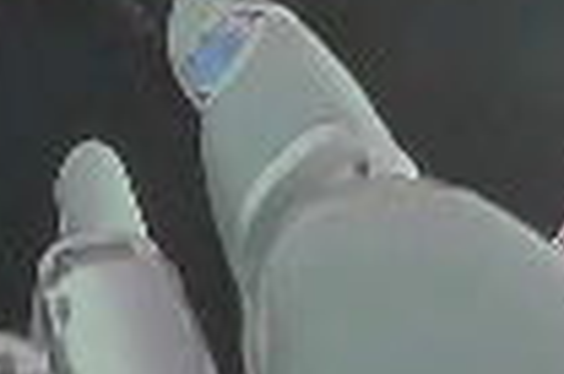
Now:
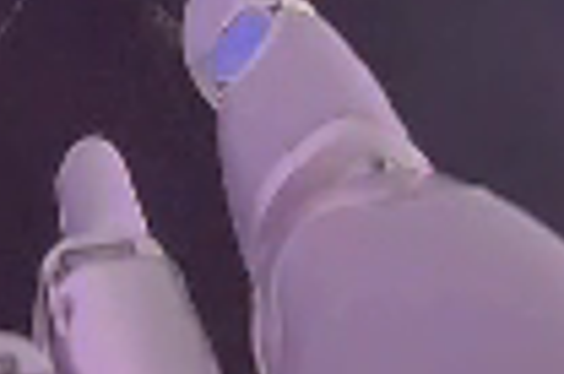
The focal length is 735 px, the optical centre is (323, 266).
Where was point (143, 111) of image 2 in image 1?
[115, 98]
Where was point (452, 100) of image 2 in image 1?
[419, 75]
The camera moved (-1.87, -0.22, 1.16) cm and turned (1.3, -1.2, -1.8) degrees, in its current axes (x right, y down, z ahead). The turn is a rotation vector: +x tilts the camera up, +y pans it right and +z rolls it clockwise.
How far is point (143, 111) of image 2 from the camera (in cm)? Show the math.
In image 1: (115, 98)
Lens distortion: too large to triangulate
Depth by eye ≈ 98.0 cm
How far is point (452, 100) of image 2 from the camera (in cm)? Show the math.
In image 1: (419, 75)
Lens distortion: too large to triangulate
Depth by eye ≈ 112.2 cm
